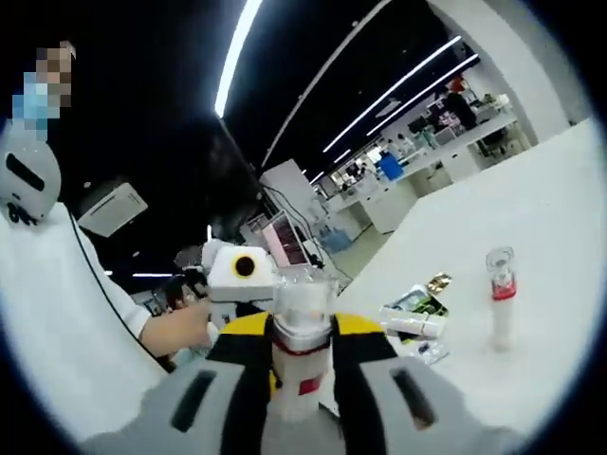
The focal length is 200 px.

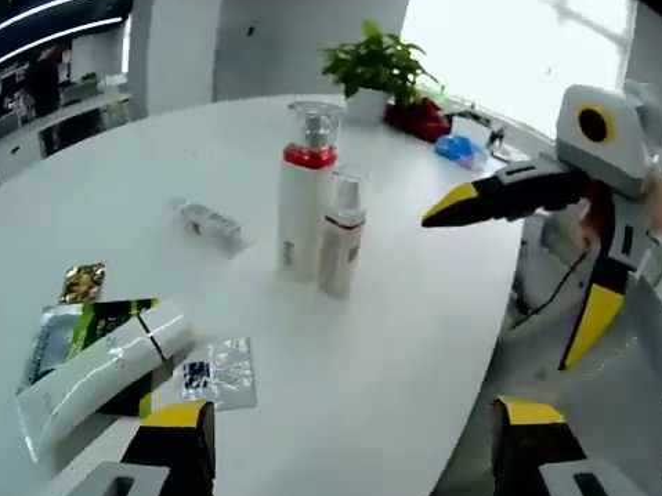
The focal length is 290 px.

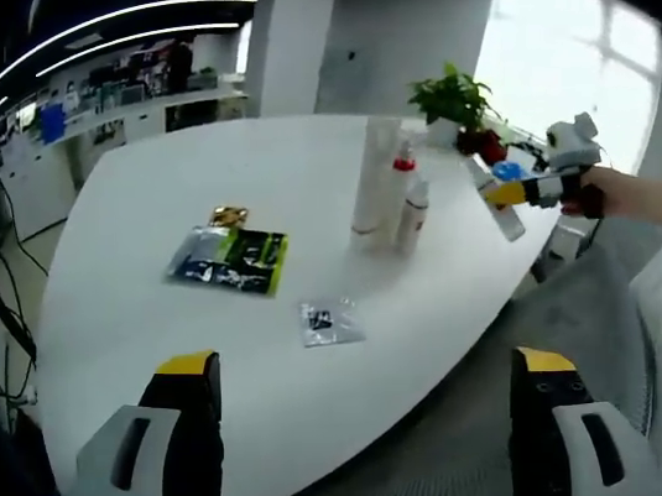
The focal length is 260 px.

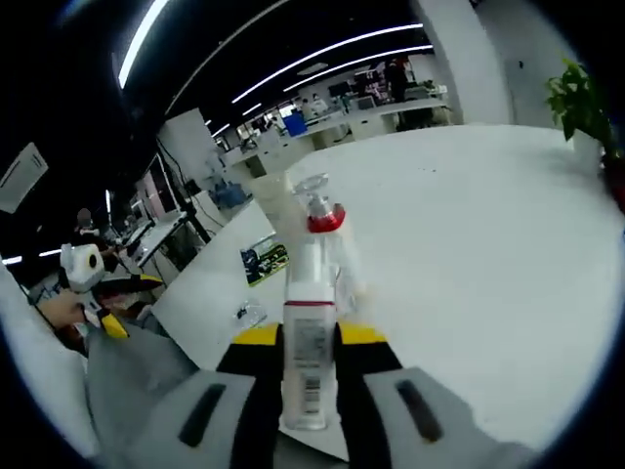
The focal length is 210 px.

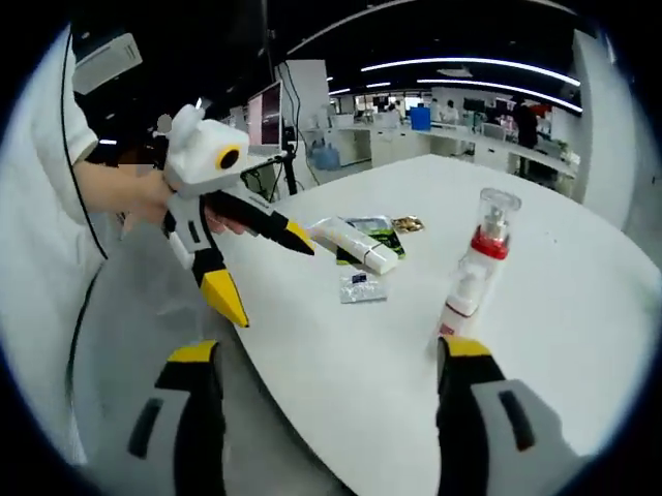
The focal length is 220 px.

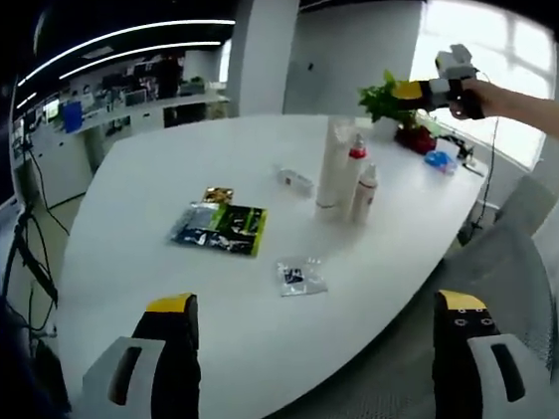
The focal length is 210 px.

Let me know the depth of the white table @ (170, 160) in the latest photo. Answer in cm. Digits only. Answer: 57.7
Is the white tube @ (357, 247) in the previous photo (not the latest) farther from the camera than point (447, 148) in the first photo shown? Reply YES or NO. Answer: NO.
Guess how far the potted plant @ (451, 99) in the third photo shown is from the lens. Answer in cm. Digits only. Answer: 86.4
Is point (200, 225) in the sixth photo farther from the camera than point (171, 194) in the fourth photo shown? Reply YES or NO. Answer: NO.
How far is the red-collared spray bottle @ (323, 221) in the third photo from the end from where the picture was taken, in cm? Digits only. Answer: 20.4
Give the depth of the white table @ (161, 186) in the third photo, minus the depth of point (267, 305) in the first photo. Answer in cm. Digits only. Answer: 27.5
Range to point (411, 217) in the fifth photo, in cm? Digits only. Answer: 45.5
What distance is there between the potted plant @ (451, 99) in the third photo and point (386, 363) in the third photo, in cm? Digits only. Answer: 104.6
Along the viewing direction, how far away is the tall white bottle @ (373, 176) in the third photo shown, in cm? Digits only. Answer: 30.5
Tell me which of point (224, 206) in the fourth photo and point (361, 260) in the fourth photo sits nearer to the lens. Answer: point (361, 260) in the fourth photo
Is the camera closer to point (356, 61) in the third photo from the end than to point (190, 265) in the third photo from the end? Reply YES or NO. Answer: NO.
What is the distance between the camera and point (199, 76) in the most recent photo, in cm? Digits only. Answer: 451.5
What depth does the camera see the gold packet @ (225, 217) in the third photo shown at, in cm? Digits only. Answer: 40.7
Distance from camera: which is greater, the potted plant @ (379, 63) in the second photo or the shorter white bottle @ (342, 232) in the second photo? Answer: potted plant
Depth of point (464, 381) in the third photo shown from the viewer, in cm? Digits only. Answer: 22.1
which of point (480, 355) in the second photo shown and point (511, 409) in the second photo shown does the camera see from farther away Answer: point (480, 355) in the second photo shown
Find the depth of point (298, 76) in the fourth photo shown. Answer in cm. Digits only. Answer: 443.8
